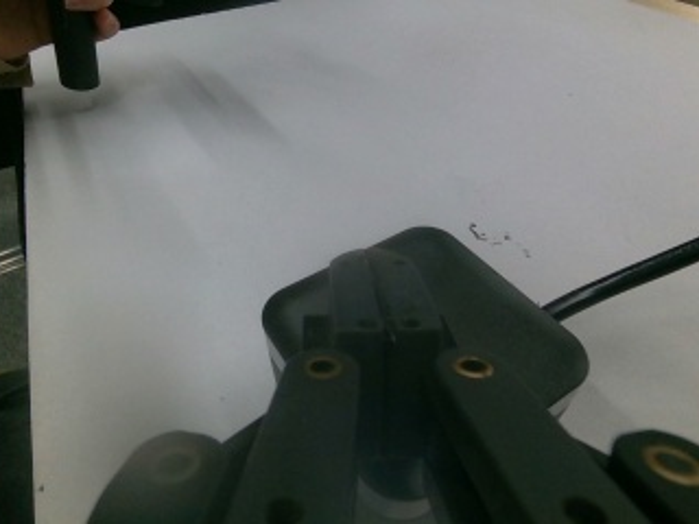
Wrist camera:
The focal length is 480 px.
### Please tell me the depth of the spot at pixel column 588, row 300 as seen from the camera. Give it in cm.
That's 15.9 centimetres.

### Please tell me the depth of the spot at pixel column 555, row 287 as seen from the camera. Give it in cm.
That's 19.7 centimetres.

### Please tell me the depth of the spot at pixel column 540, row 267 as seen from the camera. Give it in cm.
That's 20.5 centimetres.

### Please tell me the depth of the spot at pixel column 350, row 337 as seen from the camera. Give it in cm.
That's 7.8 centimetres.

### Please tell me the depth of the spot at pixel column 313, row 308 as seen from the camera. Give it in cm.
That's 9.9 centimetres.

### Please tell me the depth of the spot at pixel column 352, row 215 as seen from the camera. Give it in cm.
That's 23.1 centimetres.

